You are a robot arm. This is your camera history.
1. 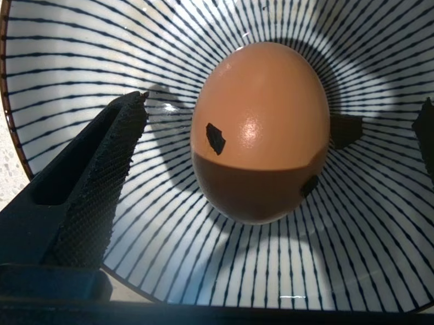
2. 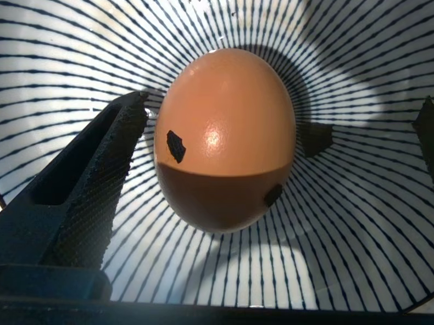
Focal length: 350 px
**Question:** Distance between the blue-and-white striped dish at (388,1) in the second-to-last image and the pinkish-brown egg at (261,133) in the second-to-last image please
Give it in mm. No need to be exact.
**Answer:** 64 mm

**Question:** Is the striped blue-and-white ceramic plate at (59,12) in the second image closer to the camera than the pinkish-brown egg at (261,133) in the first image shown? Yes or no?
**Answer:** no

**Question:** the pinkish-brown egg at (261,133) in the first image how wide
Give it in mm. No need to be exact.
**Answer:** 39 mm

